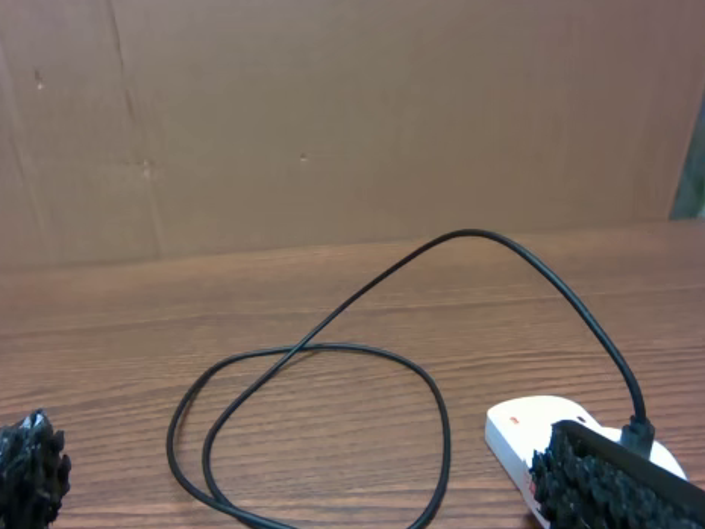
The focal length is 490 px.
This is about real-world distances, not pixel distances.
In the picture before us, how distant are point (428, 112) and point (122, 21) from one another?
0.355m

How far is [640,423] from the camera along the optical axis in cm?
24.0

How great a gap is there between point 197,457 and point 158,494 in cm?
3.5

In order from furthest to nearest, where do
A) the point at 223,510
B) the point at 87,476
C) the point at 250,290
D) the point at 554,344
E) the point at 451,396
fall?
the point at 250,290
the point at 554,344
the point at 451,396
the point at 87,476
the point at 223,510

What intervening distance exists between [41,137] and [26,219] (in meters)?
0.109

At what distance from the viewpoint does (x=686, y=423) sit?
345mm

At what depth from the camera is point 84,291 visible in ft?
1.775

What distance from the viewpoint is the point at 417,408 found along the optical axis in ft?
1.192

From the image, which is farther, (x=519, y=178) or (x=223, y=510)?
(x=519, y=178)

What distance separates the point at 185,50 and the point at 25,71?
7.21 inches

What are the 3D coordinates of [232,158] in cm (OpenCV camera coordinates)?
(-14.5, -12.8, 58.1)

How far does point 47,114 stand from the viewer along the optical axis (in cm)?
53.6

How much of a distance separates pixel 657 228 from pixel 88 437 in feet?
2.203

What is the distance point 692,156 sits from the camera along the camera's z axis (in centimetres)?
64.5

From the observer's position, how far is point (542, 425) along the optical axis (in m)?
0.310

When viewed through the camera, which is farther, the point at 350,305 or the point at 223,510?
the point at 350,305

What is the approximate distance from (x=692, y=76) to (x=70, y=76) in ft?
2.339

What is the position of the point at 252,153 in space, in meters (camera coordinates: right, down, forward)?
(-0.121, -0.133, 0.582)

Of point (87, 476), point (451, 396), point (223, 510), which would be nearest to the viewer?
point (223, 510)

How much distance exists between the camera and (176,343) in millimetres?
445

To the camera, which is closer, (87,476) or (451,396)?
(87,476)

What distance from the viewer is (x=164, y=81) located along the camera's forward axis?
53.7 centimetres

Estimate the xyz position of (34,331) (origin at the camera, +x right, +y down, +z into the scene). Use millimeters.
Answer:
(-323, 68, 470)
